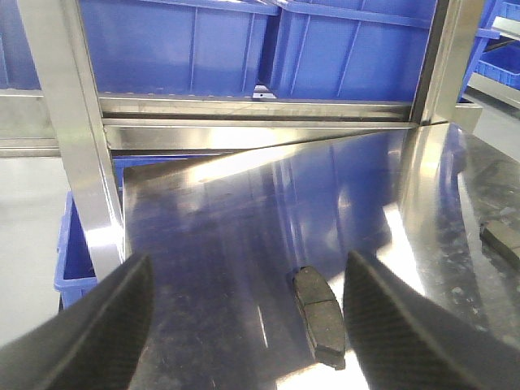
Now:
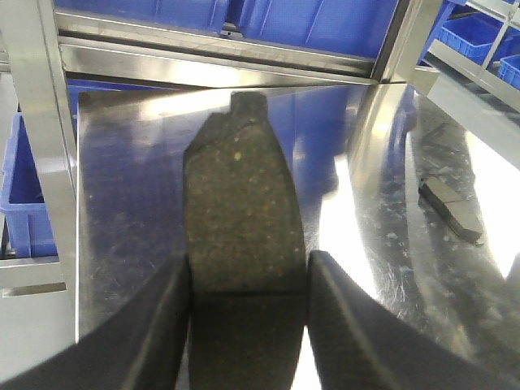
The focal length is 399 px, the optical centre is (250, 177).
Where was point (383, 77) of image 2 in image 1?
[423, 119]
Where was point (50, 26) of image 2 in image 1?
[94, 109]
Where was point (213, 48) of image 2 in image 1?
[247, 111]
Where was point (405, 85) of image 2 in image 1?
[447, 125]
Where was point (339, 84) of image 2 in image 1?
[377, 131]
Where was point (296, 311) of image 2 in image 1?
moved
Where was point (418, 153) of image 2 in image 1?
[473, 195]
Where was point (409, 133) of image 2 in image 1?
[460, 175]
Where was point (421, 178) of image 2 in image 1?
[480, 222]
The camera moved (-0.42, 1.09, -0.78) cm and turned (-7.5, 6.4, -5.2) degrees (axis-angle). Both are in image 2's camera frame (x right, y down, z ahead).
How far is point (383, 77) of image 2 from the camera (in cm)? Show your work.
Match in image 1: (423, 119)
Lens distortion: small
With the camera's turn undone = (423, 119) rotated by (7.5, -6.4, 5.2) degrees = (383, 82)
Disparity in y = 82 - 77 = 5 px, too small to triangulate
Depth by eye: about 78.6 cm
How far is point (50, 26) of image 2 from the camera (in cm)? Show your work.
Match in image 1: (94, 109)
Lens distortion: small
With the camera's turn undone = (94, 109) rotated by (7.5, -6.4, 5.2) degrees = (43, 31)
Disparity in x = 43 - 50 = -7 px, too small to triangulate
Depth by eye: about 52.3 cm
